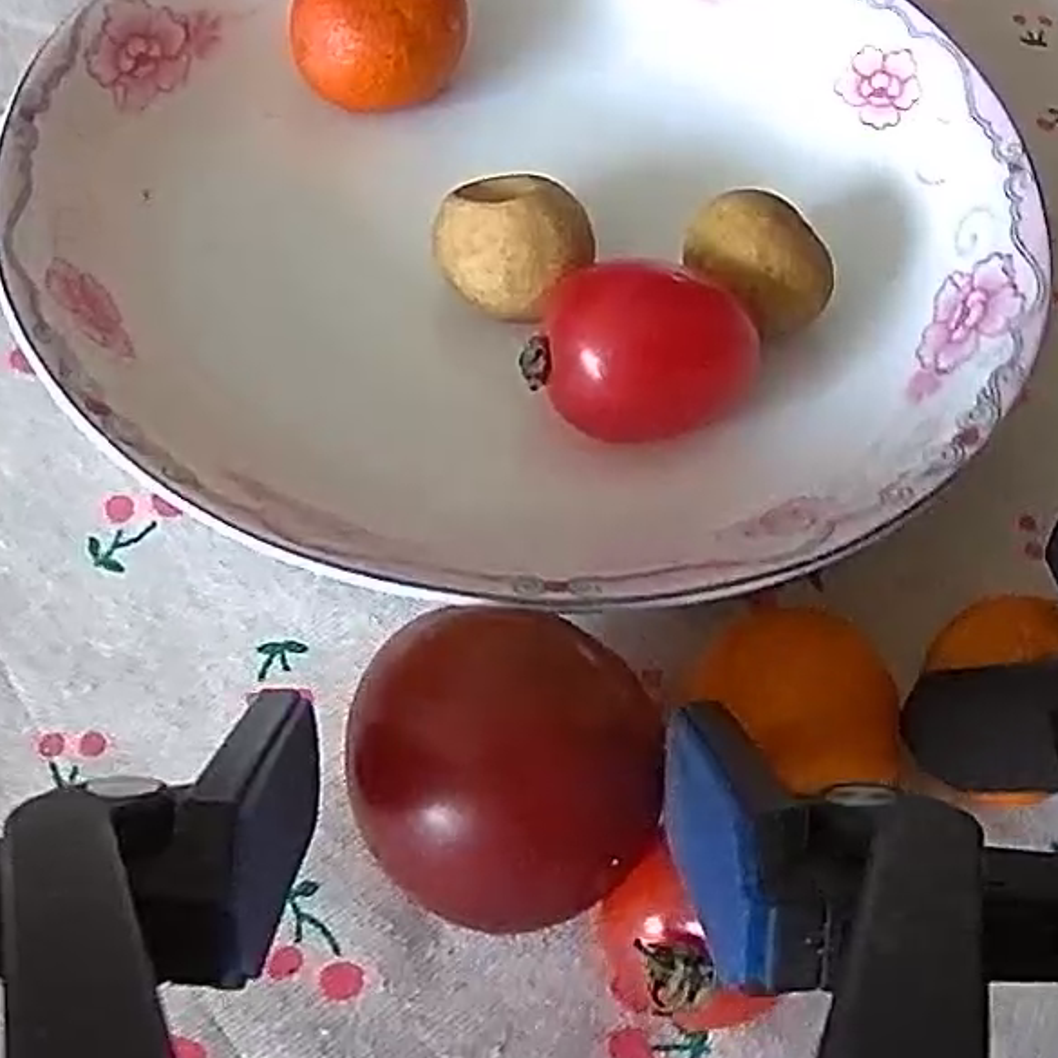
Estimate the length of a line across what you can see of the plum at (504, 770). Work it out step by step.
True span: about 3.7 cm
Endpoints: (504, 608), (504, 935)
Span in pixels = 935 - 608 = 327 px
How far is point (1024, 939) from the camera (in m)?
0.089
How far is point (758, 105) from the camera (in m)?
0.262
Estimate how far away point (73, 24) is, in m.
0.232
